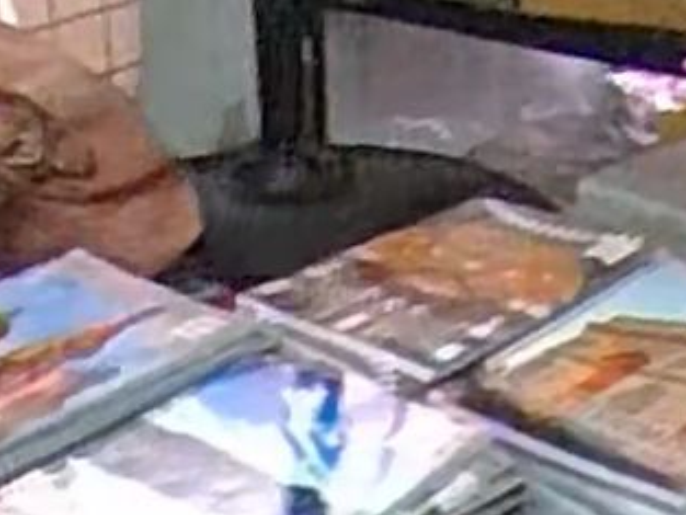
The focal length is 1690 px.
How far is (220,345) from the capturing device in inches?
34.55

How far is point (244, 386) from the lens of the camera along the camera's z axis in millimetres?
834

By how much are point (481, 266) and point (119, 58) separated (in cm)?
57.4

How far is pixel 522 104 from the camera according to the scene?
1716 millimetres

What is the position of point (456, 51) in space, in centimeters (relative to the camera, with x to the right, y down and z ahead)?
(11.4, -20.7, 169.1)

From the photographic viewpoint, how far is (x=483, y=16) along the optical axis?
1293 mm

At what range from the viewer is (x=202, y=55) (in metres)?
1.43

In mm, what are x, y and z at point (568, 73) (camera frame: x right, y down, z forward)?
(228, -186, 1705)

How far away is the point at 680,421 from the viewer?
78.7cm

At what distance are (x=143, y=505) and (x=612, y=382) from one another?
23.3 cm

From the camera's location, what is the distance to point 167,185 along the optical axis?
110.2 centimetres

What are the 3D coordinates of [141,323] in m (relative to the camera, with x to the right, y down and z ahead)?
(-0.107, 0.034, 0.900)

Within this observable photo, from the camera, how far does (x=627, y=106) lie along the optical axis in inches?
69.19

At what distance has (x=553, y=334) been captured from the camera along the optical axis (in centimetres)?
86.6

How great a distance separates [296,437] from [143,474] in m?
0.07

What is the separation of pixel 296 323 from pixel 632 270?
0.603ft
